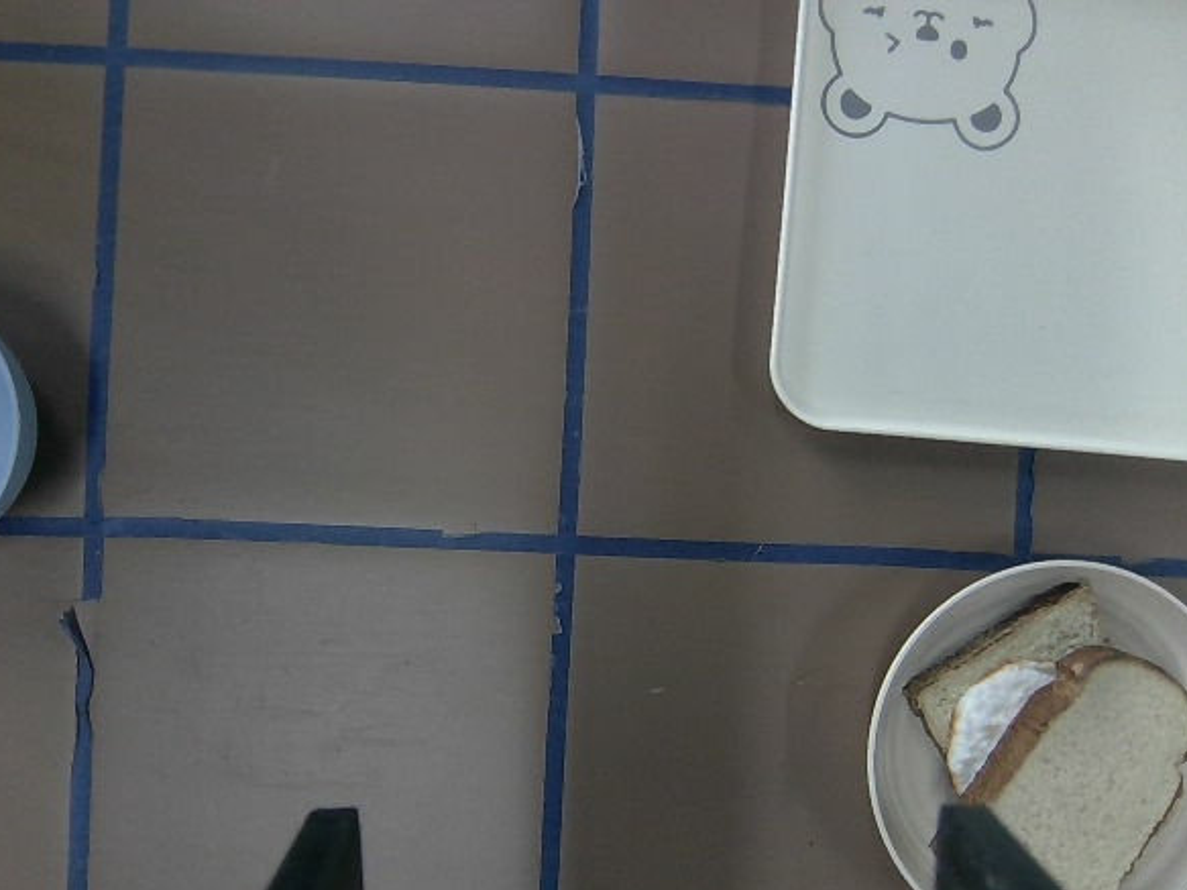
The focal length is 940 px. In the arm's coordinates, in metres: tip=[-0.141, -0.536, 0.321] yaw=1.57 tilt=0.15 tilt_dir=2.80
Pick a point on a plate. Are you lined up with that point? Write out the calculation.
Plate: at (1147, 622)
Where the gripper would land: (567, 620)
Offset right in the picture ≈ 0.300 m
Offset up in the picture ≈ -0.007 m
Picture right, in the arm's axes = (cos(yaw), sin(yaw)) = (cos(1.57), sin(1.57)) = (0.001, 1.000)
Picture up, in the arm's axes = (-sin(yaw), cos(yaw)) = (-1.000, 0.001)
Move = offset right × picture right + offset up × picture up = 0.300 × (0.001, 1.000) + (-0.007) × (-1.000, 0.001) = (0.007, 0.300) m
Target = tip + move = (-0.141, -0.536) + (0.007, 0.300) = (-0.134, -0.236) m
Distance to move = √(0.007² + 0.300²) = 0.300 m
Lined up (within 0.02 m)? 0.300 ≥ 0.02, so no
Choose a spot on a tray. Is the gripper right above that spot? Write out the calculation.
Tray: at (998, 239)
Where the gripper would land: (567, 620)
Offset right in the picture ≈ 0.229 m
Offset up in the picture ≈ 0.194 m
Picture right, in the arm's axes = (cos(yaw), sin(yaw)) = (cos(1.57), sin(1.57)) = (0.001, 1.000)
Picture up, in the arm's axes = (-sin(yaw), cos(yaw)) = (-1.000, 0.001)
Move = offset right × picture right + offset up × picture up = 0.229 × (0.001, 1.000) + 0.194 × (-1.000, 0.001) = (-0.194, 0.229) m
Target = tip + move = (-0.141, -0.536) + (-0.194, 0.229) = (-0.335, -0.307) m
Distance to move = √((-0.194)² + 0.229²) = 0.300 m
Lined up (within 0.02 m)? 0.300 ≥ 0.02, so no
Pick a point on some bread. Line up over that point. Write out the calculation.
Bread: at (1057, 622)
Where the gripper would land: (567, 620)
Offset right in the picture ≈ 0.249 m
Offset up in the picture ≈ -0.005 m
Picture right, in the arm's axes = (cos(yaw), sin(yaw)) = (cos(1.57), sin(1.57)) = (0.001, 1.000)
Picture up, in the arm's axes = (-sin(yaw), cos(yaw)) = (-1.000, 0.001)
Move = offset right × picture right + offset up × picture up = 0.249 × (0.001, 1.000) + (-0.005) × (-1.000, 0.001) = (0.005, 0.249) m
Target = tip + move = (-0.141, -0.536) + (0.005, 0.249) = (-0.136, -0.287) m
Distance to move = √(0.005² + 0.249²) = 0.249 m
Lined up before moving (within 0.02 m)? 0.249 ≥ 0.02, so no
